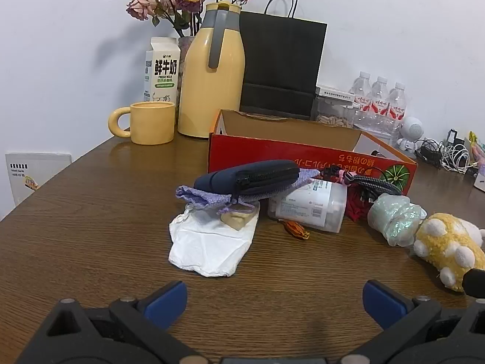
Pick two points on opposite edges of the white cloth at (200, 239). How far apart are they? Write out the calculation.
Real size ~ 7.4 cm
Edge pixels: (173, 241), (252, 238)
Size in pixels = sqrt((252 - 173)**2 + (241 - 238)**2) = 79 px
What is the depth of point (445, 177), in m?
0.69
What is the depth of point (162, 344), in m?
0.07
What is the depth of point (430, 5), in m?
0.62
